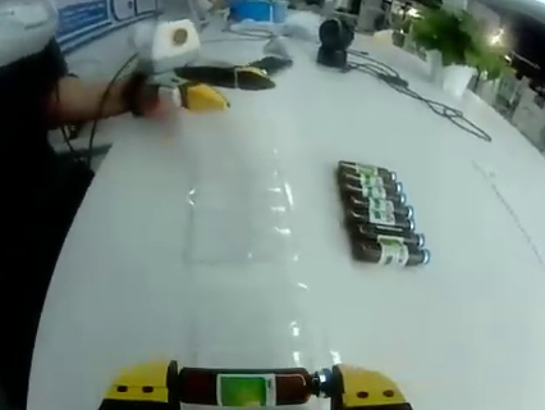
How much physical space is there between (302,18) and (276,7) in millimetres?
642

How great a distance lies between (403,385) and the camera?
0.458 ft

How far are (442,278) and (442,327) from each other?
50mm

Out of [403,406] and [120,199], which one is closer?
[403,406]

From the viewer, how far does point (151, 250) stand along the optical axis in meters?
0.20

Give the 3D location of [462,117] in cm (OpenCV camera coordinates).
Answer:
(50.3, -25.0, 56.7)

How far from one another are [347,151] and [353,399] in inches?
11.98

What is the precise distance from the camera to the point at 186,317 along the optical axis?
166 millimetres

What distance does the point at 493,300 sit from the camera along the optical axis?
191 mm

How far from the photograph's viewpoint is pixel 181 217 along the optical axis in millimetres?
232

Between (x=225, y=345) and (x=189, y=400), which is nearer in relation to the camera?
(x=189, y=400)

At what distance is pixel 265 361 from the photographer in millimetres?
150

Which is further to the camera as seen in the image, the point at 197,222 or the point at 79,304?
the point at 197,222

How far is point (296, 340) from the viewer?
16.2 centimetres

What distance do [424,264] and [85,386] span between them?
0.28 metres

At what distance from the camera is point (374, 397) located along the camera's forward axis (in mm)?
69

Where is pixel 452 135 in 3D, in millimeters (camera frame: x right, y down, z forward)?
(366, -154, 455)

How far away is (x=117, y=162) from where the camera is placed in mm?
288

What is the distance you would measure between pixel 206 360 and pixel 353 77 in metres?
0.68

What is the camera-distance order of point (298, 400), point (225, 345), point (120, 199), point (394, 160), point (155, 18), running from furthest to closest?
point (155, 18)
point (394, 160)
point (120, 199)
point (225, 345)
point (298, 400)

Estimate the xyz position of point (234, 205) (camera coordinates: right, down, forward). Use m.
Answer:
(-0.034, 0.000, 0.247)

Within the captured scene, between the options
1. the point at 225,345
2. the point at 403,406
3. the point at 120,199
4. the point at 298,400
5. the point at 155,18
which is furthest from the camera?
the point at 155,18

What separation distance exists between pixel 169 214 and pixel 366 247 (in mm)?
173
